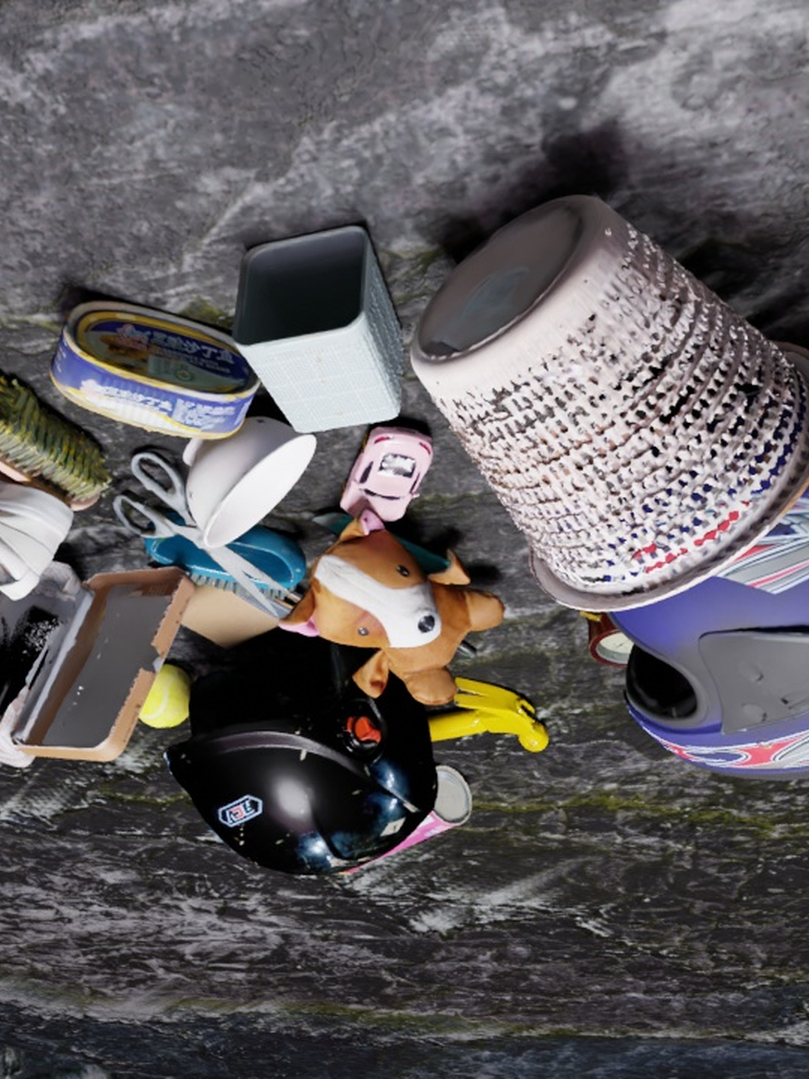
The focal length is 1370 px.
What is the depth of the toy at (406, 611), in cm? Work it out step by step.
Opposite edges: (299, 600), (454, 696)
Real size across the line of sight ≈ 15.4 cm
Size in pixels = √((454 - 299)² + (696 - 600)²) = 182 px
Depth = focal length × real size / size in pixels = 1370 × 15.4 / 182 = 115.9 cm
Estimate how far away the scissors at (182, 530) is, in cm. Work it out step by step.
Opposite edges: (120, 494), (290, 609)
Real size across the line of sight ≈ 16.8 cm
Size in pixels = √((290 - 120)² + (609 - 494)²) = 205 px
Depth = focal length × real size / size in pixels = 1370 × 16.8 / 205 = 112.3 cm
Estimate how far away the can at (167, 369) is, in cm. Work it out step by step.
Opposite edges: (59, 339), (251, 403)
Real size across the line of sight ≈ 14.6 cm
Size in pixels = √((251 - 59)² + (403 - 339)²) = 202 px
Depth = focal length × real size / size in pixels = 1370 × 14.6 / 202 = 99.0 cm
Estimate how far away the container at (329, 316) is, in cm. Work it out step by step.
Opposite edges: (321, 230), (320, 432)
Real size across the line of sight ≈ 13.7 cm
Size in pixels = √((321 - 320)² + (432 - 230)²) = 202 px
Depth = focal length × real size / size in pixels = 1370 × 13.7 / 202 = 92.9 cm
